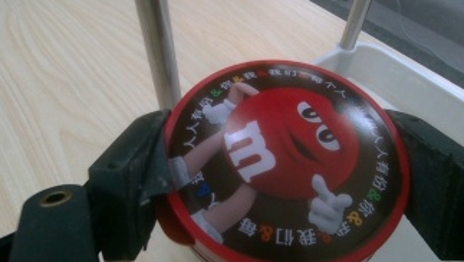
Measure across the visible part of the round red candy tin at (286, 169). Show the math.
Actual size ≈ 6.1 cm
Edge pixels: (170, 169), (407, 169)
Size in pixels = 407 − 170 = 237 px
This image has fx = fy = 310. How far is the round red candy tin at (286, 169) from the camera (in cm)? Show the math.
Distance from the camera = focal length × actual size / size in pixels = 310 × 6.1 / 237 = 8.0 cm
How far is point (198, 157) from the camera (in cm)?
7.8
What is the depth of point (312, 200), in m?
0.07
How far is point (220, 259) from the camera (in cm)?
6.7
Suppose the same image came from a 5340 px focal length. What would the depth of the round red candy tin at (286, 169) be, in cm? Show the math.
Distance from the camera = focal length × actual size / size in pixels = 5340 × 6.1 / 237 = 137.4 cm
